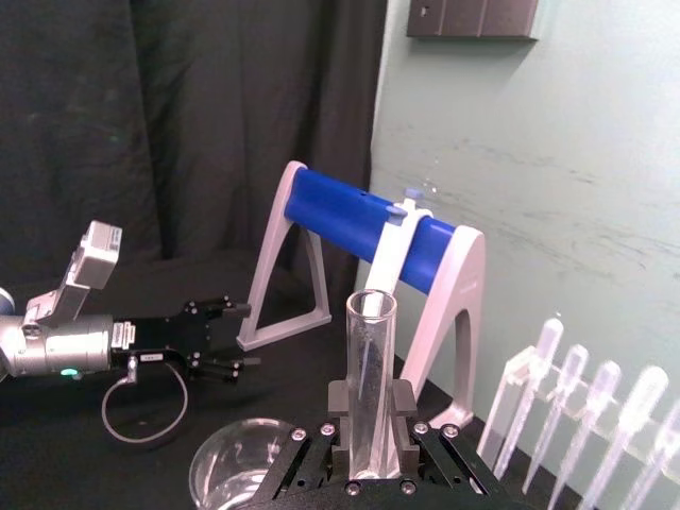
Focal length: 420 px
**Question:** How much distance separates the camera from the surface at column 361, row 409, in m?
**Answer:** 0.141

**Question:** Which is the more distant of the surface at column 495, row 241 and the surface at column 78, row 347?
**Answer:** surface at column 495, row 241

**Question:** what depth is the surface at column 477, row 428 at
Report lengths in m.
**Answer:** 0.528

